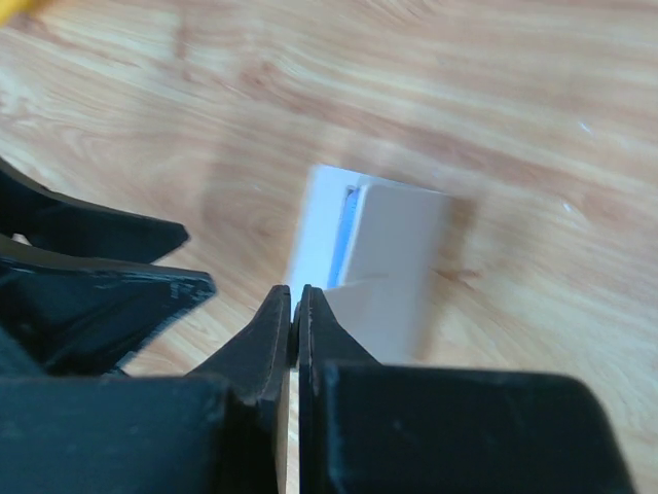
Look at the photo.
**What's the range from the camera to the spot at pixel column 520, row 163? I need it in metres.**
0.241 m

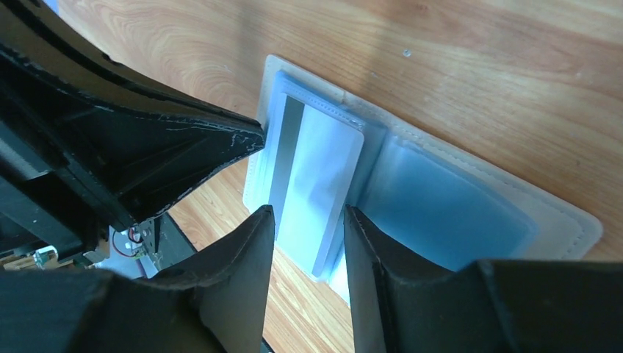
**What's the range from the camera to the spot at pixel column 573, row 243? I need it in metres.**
0.098 m

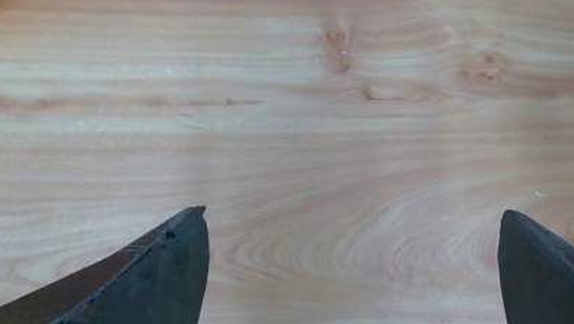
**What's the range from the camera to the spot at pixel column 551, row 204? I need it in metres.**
0.348 m

